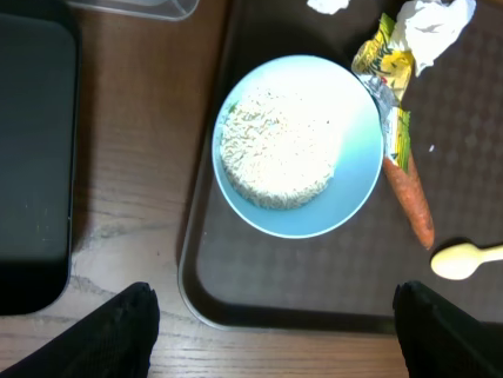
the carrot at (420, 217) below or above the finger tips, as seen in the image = above
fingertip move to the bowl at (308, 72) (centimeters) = right: 2.5, up: 1.6, forward: 19.0
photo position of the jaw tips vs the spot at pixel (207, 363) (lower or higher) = higher
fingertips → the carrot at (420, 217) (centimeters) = 25.5
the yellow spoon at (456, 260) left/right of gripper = right
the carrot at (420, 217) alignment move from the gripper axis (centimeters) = right: 12.4, down: 10.5
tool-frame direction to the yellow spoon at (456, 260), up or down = down
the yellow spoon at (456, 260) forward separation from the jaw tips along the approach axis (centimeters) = 20.4
